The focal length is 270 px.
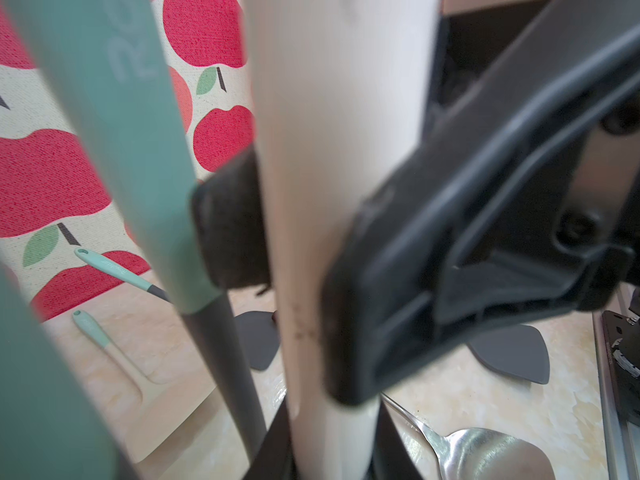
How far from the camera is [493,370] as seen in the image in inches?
14.24

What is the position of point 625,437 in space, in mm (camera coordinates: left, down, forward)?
(-358, 215, 300)

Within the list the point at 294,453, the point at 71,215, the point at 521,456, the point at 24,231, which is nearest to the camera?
the point at 294,453

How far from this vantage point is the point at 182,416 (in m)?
0.283

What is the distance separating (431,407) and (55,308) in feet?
1.968

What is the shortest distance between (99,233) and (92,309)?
4.74 inches

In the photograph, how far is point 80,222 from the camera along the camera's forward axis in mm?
463

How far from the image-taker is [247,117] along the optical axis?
2.141 ft

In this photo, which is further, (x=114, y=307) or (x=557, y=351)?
(x=114, y=307)

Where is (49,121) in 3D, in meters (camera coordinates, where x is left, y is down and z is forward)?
(0.388, -0.160, 0.402)

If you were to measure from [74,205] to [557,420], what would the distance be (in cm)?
74.0

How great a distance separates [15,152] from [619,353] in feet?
2.908

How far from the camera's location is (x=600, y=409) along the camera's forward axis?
32.2cm

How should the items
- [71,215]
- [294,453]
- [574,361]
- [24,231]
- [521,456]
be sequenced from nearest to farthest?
[294,453]
[521,456]
[574,361]
[24,231]
[71,215]

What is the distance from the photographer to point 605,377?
0.353m

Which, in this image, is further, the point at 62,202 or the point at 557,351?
the point at 62,202

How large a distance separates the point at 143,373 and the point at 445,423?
0.387m

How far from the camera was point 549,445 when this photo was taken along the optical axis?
293 mm

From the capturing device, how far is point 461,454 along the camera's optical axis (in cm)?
28.7

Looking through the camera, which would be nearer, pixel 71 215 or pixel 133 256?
pixel 71 215

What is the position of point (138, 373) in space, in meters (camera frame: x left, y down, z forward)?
(0.237, 0.164, 0.367)

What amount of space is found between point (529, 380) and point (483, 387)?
2.20 inches

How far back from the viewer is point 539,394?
1.108ft
